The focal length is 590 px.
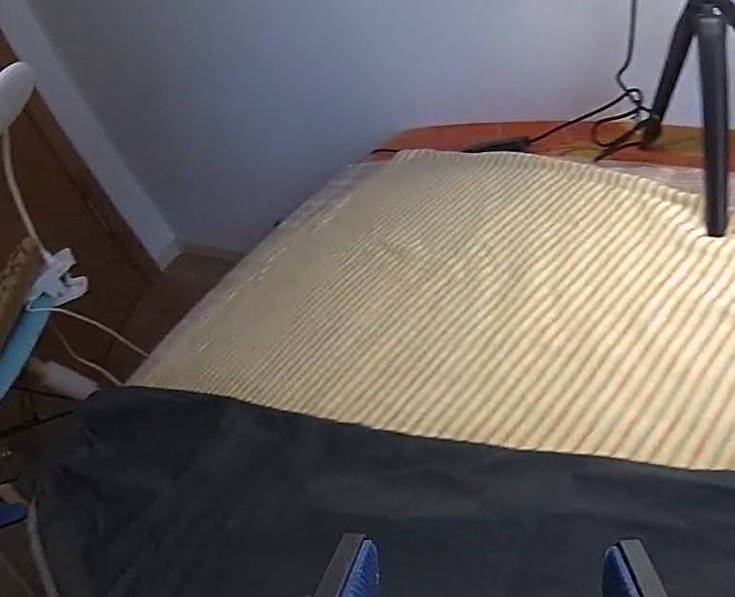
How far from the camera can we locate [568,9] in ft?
1.56

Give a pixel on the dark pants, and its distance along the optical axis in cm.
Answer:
(481, 565), 24.5 cm

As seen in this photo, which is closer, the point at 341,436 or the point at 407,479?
the point at 407,479

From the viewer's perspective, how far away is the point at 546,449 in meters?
0.28

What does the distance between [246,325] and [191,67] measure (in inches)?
26.40

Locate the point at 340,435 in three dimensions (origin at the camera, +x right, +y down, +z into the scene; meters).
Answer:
(-0.017, 0.082, 0.350)

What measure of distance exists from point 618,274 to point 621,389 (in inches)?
3.83

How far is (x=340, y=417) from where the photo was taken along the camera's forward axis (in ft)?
1.21

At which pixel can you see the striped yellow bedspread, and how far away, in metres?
(624,298), 0.336 metres

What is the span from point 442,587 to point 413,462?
0.08m

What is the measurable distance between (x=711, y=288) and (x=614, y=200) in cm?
12.9

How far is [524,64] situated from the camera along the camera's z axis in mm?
554

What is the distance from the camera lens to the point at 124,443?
458 millimetres

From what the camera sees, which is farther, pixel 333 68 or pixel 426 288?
pixel 333 68

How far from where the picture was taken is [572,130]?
21.24 inches

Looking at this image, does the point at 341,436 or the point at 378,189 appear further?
the point at 378,189

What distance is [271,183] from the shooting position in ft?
3.60

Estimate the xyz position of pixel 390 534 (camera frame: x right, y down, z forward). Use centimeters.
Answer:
(0.9, 11.8, 28.0)

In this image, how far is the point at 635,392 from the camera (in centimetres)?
28.2
